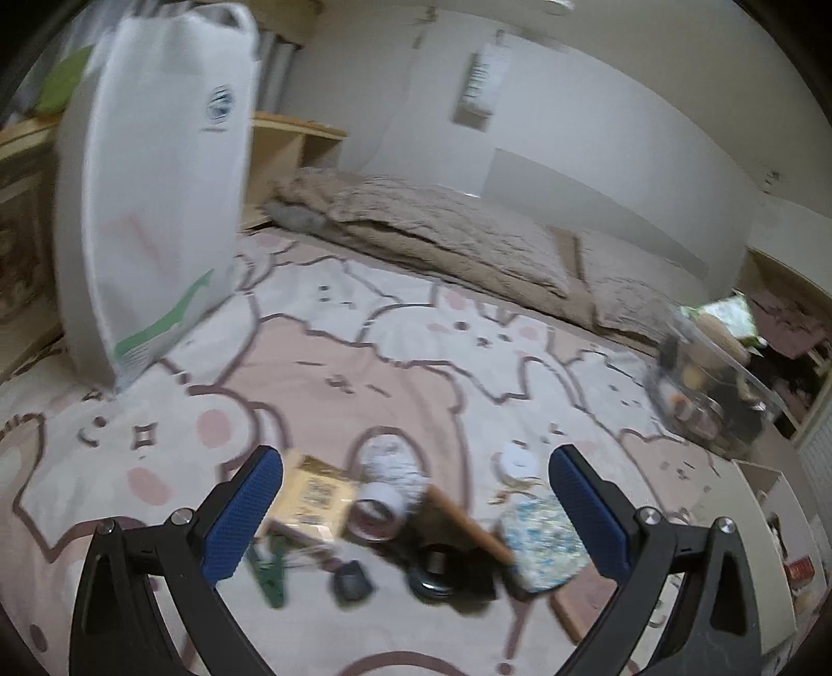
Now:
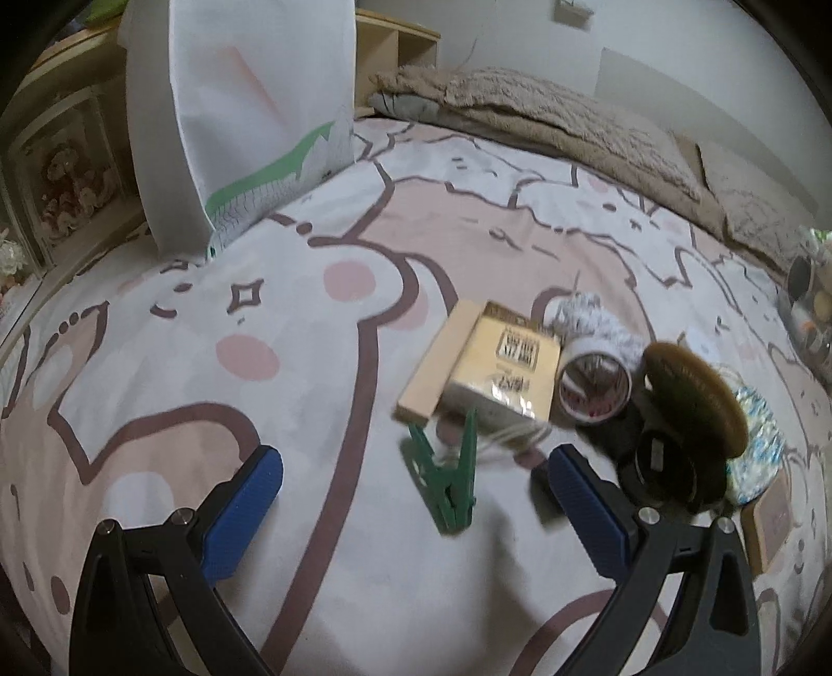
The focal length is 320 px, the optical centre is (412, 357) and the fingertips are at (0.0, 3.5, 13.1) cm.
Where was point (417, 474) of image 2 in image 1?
[253, 570]
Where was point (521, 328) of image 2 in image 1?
[325, 476]
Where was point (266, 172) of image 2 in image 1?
[155, 328]
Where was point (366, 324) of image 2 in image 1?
[224, 467]
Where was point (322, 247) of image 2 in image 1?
[197, 395]
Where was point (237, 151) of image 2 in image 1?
[134, 311]
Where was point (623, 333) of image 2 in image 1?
[411, 474]
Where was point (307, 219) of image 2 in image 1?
[187, 366]
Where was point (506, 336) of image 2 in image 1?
[310, 484]
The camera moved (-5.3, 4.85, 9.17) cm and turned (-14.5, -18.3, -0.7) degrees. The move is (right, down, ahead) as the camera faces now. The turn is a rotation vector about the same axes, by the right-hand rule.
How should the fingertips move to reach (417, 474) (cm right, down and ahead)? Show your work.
In image 1: (253, 570)
Lens distortion: too large to triangulate
Depth by eye ≈ 14.0 cm
Right of the camera ≈ 0.2 cm
Down from the camera ≈ 5.4 cm
Offset = (right, down, depth) - fingertips = (0.2, 5.4, 14.0) - (0.0, 3.5, 13.1) = (0.2, 1.9, 0.9) cm
Is that point where the fingertips would close? no
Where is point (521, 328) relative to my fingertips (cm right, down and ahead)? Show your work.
In image 1: (325, 476)
Lens distortion: too large to triangulate
Depth by eye ≈ 17.9 cm
Right of the camera ≈ 6.3 cm
Down from the camera ≈ -1.6 cm
Offset = (right, down, depth) - fingertips = (6.3, -1.6, 17.9) - (0.0, 3.5, 13.1) = (6.3, -5.1, 4.8) cm
Is that point where the fingertips would close? no
